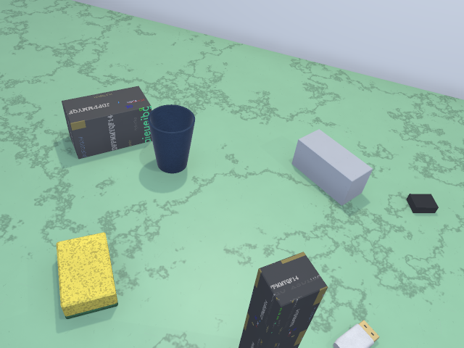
From the lens, the point at 353,29 is about 872 millimetres away.
The box at 331,166 lies at roughly 620 millimetres from the camera.
The distance between the camera and the block at 422,203 comes out to 637 millimetres.
In terms of distance to the camera, between the point at 51,250 and the point at 385,30 the larger belongs to the point at 385,30.
The distance between the camera and the point at 101,201 comes out to 599 millimetres.
Measured from the camera, the plug at 357,337 is 478 millimetres away.
The point at 66,318 lies at roughly 471 millimetres from the camera.
